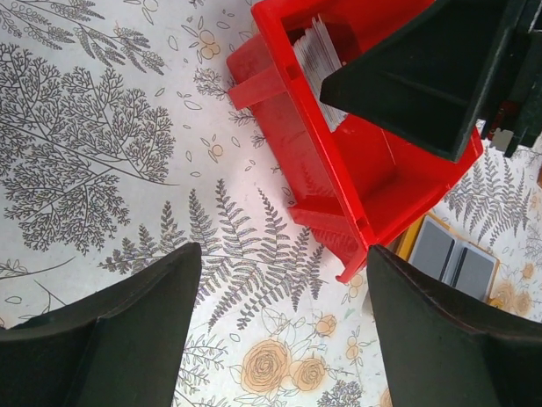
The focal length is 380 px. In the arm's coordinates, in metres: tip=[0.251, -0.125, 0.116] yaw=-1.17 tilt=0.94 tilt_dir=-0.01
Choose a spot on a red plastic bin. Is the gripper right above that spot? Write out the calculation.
Red plastic bin: at (366, 181)
Going straight down, the gripper lands at: (203, 225)
Gap right in the picture ~ 0.133 m
Gap up in the picture ~ 0.030 m
Picture right, in the arm's axes = (cos(yaw), sin(yaw)) = (cos(-1.17), sin(-1.17)) = (0.390, -0.921)
Picture up, in the arm's axes = (-sin(yaw), cos(yaw)) = (0.921, 0.390)
Move = gap right * picture right + gap up * picture up = 0.133 * (0.390, -0.921) + 0.030 * (0.921, 0.390) = (0.080, -0.111) m
New position = tip + move = (0.251, -0.125) + (0.080, -0.111) = (0.331, -0.236) m
Length of the move = sqrt(0.080**2 + (-0.111)**2) = 0.137 m
Lined up (within 0.02 m)? 0.137 >= 0.02, so no
